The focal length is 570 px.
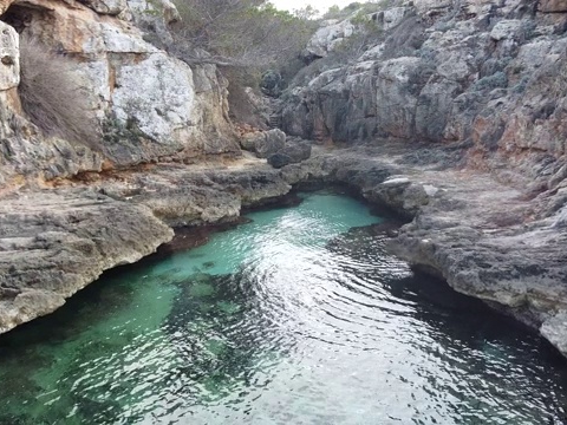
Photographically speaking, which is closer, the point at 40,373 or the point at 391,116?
the point at 40,373

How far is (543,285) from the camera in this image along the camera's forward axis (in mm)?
12183

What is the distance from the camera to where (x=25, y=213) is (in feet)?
49.9

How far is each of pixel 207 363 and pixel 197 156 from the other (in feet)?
50.7

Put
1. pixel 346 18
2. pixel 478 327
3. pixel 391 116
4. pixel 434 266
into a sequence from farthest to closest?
1. pixel 346 18
2. pixel 391 116
3. pixel 434 266
4. pixel 478 327

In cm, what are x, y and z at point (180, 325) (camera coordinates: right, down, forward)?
(-241, 262, 1328)

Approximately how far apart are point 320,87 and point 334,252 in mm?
20533

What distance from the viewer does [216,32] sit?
1178 inches

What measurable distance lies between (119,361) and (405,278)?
27.1 ft

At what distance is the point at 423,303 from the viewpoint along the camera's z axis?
14.4 meters

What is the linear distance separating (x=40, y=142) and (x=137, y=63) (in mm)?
6220

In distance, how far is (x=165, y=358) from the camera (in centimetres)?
1174

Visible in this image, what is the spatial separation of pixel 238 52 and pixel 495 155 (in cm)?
1483

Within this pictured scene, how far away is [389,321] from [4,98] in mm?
13625

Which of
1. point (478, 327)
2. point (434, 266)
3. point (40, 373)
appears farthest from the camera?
point (434, 266)

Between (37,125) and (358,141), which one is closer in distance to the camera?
(37,125)

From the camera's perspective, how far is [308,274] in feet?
54.9

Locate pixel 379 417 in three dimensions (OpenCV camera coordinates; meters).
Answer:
(1.65, 3.51, 9.84)

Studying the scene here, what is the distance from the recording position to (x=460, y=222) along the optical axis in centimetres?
1698

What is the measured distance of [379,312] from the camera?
14065mm

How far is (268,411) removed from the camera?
10.0 meters

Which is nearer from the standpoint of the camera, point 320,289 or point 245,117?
point 320,289

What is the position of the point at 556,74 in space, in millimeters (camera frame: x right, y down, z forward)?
(9749, -4909, 20665)
